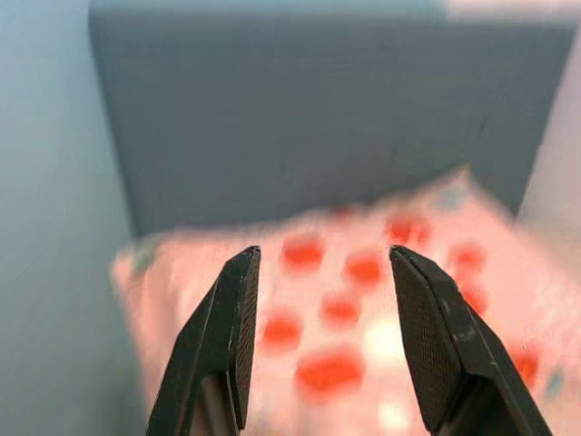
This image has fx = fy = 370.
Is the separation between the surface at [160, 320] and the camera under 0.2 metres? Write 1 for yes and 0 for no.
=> 0
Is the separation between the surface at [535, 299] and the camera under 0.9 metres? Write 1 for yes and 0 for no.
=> 1
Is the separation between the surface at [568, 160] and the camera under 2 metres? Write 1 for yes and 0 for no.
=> 1
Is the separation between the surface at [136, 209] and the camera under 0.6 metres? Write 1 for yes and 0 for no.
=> 1
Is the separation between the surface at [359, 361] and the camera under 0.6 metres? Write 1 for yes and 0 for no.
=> 1
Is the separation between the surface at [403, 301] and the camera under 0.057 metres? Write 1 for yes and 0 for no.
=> 0
